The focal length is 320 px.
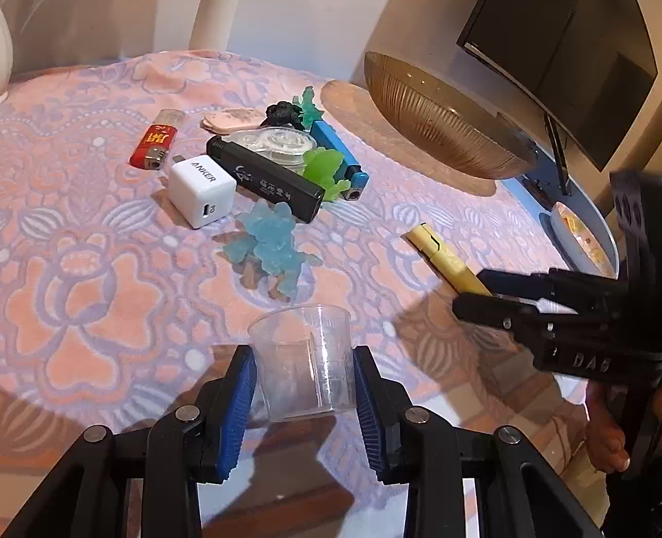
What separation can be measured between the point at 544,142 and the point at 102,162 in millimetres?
1085

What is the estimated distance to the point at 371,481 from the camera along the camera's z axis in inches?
4.16

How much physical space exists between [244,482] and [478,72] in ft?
2.421

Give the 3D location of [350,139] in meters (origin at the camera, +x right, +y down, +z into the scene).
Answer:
(0.021, -0.128, 0.295)

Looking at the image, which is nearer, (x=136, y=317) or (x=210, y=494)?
(x=210, y=494)

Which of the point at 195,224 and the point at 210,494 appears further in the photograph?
the point at 195,224

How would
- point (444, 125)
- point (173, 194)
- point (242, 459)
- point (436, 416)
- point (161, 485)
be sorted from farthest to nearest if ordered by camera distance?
point (444, 125) > point (173, 194) > point (242, 459) > point (436, 416) > point (161, 485)

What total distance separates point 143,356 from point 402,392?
9.6 cm

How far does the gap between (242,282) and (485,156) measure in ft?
0.886

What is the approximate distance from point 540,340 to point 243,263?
0.154 m

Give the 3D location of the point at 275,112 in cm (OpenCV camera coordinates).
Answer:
(-4.4, -13.0, 23.7)

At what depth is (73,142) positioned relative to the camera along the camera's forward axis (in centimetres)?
15.7

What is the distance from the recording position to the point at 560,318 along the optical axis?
13.6 centimetres

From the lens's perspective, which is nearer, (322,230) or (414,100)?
(322,230)

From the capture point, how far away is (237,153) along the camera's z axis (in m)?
0.174

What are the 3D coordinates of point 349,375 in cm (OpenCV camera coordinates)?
(0.7, 3.9, 11.1)

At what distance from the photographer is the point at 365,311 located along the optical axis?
0.162 meters

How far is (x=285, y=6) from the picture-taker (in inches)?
13.24

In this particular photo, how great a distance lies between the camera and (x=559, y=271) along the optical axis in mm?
201

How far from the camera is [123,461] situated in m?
0.053

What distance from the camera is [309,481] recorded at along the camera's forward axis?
0.098 metres

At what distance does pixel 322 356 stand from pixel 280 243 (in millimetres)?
64

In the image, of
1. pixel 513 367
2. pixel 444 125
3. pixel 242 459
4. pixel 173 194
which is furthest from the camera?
pixel 444 125
